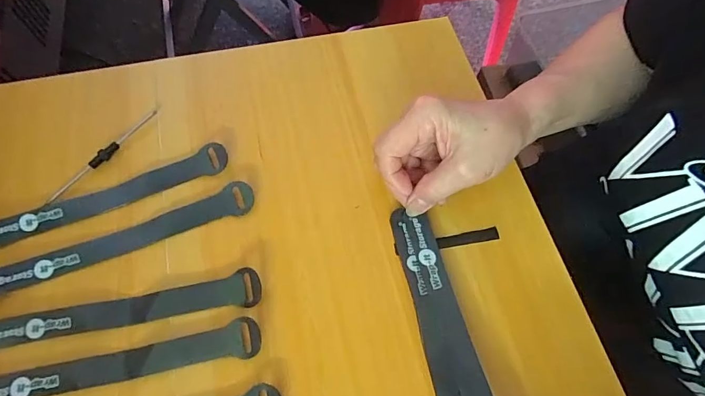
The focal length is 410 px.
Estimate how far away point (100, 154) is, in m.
0.335
